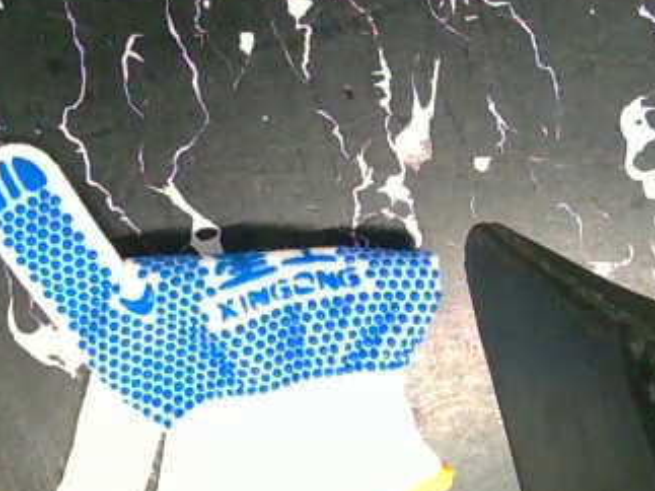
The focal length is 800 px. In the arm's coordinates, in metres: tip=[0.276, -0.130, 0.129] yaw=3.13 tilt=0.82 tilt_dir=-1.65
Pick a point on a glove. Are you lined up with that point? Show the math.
Glove: pixel (256, 360)
Going straight down, the gripper lands at: (198, 177)
Offset right in the picture ≈ 0.018 m
Offset up in the picture ≈ -0.056 m
Picture right, in the arm's axes = (cos(yaw), sin(yaw)) = (cos(3.13), sin(3.13)) = (-1.000, 0.012)
Picture up, in the arm's axes = (-sin(yaw), cos(yaw)) = (-0.012, -1.000)
Move = offset right · picture right + offset up · picture up = 0.018 · (-1.000, 0.012) + (-0.056) · (-0.012, -1.000) = (-0.017, 0.056) m
New position = tip + move = (0.276, -0.130) + (-0.017, 0.056) = (0.259, -0.074) m
Length of the move = √((-0.017)² + 0.056²) = 0.059 m
Lined up (within 0.02 m)? 0.059 ≥ 0.02, so no
